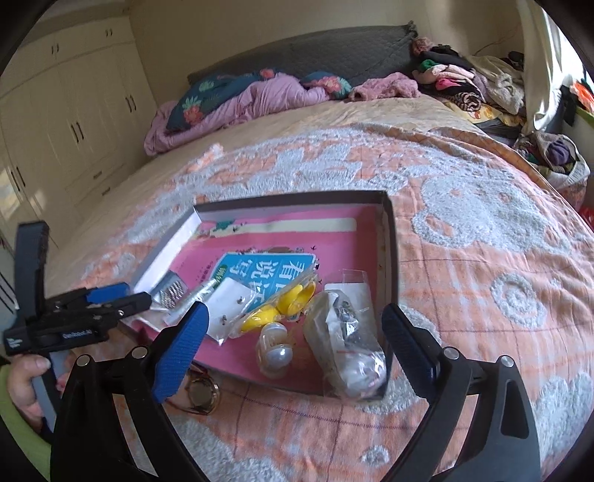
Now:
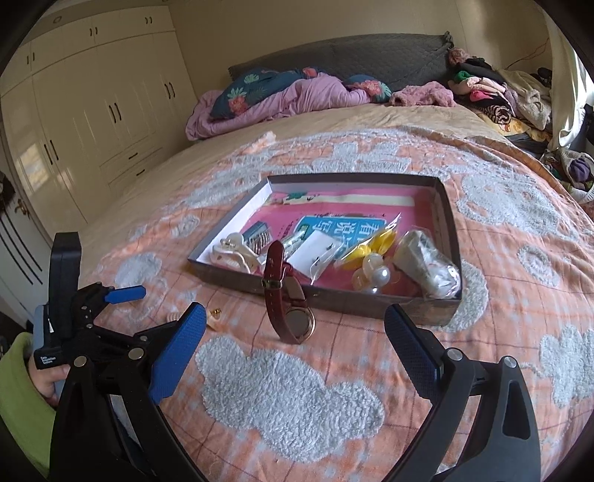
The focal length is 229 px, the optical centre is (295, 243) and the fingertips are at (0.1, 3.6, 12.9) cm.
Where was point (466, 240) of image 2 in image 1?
[421, 276]
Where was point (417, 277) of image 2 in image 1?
[322, 365]
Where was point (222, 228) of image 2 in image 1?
[144, 273]
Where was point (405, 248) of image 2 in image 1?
[311, 321]
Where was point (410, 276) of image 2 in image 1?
[317, 360]
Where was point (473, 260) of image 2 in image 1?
[427, 308]
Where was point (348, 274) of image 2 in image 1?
[253, 340]
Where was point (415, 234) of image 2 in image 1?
[327, 300]
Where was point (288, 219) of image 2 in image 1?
[208, 259]
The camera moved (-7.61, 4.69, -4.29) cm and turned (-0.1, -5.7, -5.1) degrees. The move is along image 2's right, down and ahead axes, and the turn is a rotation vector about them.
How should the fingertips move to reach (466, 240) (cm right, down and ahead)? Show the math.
Match in image 1: (421, 276)
Lens distortion: too large to triangulate
Estimated depth ≈ 22.3 cm
Right of the camera ≈ 21.2 cm
Down from the camera ≈ -0.4 cm
Offset = (right, down, depth) - fingertips = (21.2, -0.4, 22.3) - (0.1, 3.6, 12.9) = (21.1, -4.0, 9.4) cm
Would the fingertips close on that exact spot? no
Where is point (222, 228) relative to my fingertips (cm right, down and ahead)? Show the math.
Match in image 1: (144, 273)
Lens distortion: too large to triangulate
Estimated depth ≈ 32.2 cm
Right of the camera ≈ -10.6 cm
Down from the camera ≈ -2.2 cm
Offset = (right, down, depth) - fingertips = (-10.6, -2.2, 32.2) - (0.1, 3.6, 12.9) = (-10.7, -5.8, 19.3) cm
Would the fingertips close on that exact spot? no
